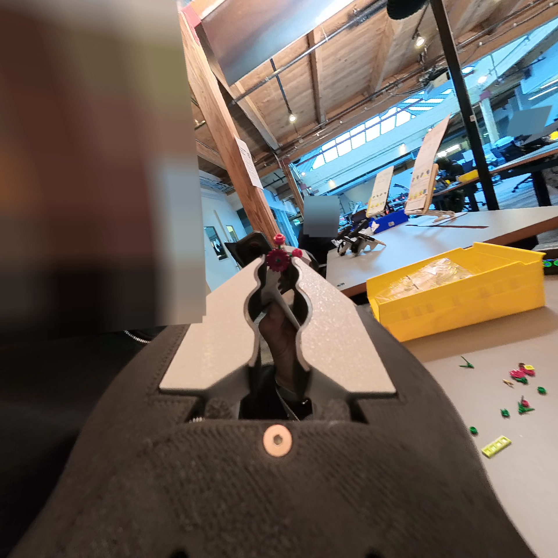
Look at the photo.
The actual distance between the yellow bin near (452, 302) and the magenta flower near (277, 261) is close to 18.3 inches.
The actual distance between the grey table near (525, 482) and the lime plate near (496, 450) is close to 1.3 inches.
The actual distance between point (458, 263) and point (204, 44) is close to 109.8 inches.
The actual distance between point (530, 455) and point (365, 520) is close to 13.5 inches.
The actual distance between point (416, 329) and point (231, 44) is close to 103.0 inches.
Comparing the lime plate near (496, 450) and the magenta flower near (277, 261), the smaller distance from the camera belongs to the magenta flower.
